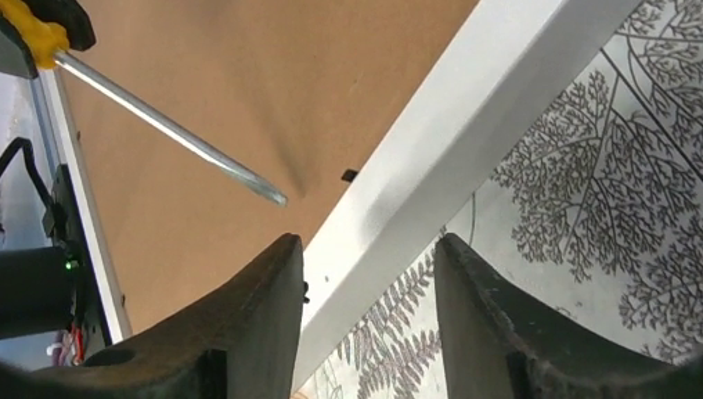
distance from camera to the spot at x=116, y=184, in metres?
0.345 metres
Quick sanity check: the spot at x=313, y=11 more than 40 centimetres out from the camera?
No
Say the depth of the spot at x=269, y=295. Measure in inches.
4.1 inches
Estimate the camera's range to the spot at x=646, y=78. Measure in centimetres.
12.9 centimetres
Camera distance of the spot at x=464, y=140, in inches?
5.6 inches
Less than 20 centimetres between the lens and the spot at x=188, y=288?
No
